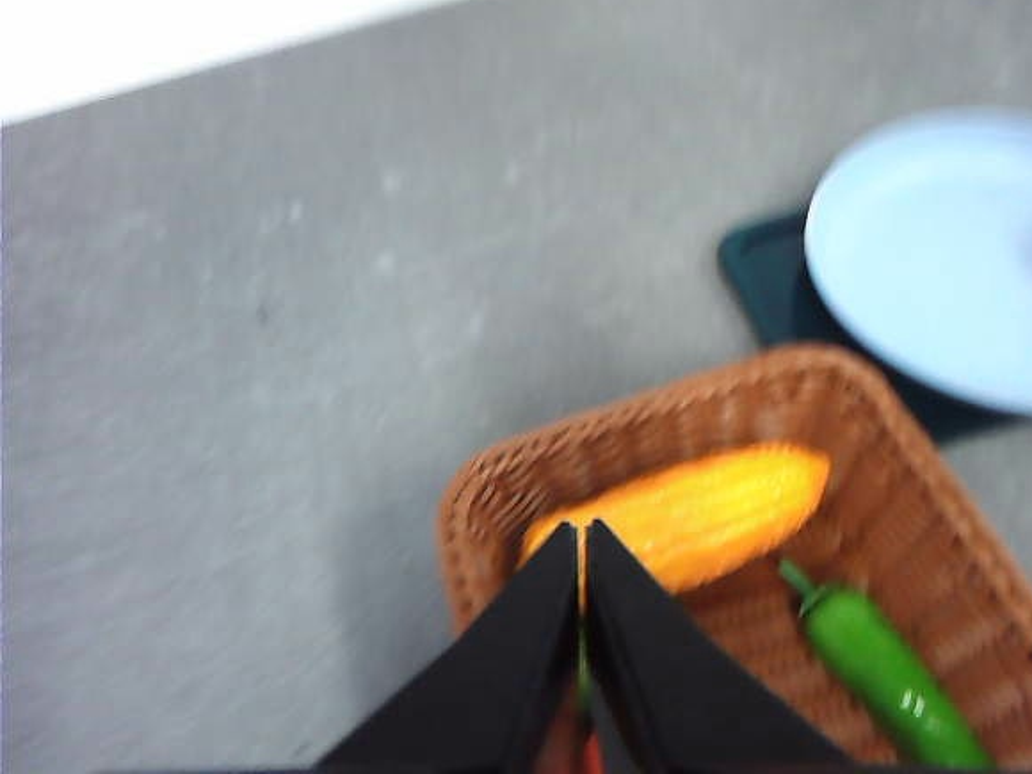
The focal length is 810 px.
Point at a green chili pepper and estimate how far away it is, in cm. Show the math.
Position in the image: (856, 641)
Opposite edges: (852, 691), (907, 646)
Span in pixels = √((907 − 852)² + (691 − 646)²) = 71 px
Actual span ≈ 2.7 cm
Distance from the camera = focal length × actual span / span in pixels = 810 × 2.7 / 71 = 30.8 cm
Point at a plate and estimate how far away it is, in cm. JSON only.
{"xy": [947, 221], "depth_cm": 47.6}
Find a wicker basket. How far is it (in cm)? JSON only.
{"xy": [899, 532], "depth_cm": 33.3}
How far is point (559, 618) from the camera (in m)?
0.094
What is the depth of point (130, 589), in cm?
39.2
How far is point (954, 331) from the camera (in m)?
0.430
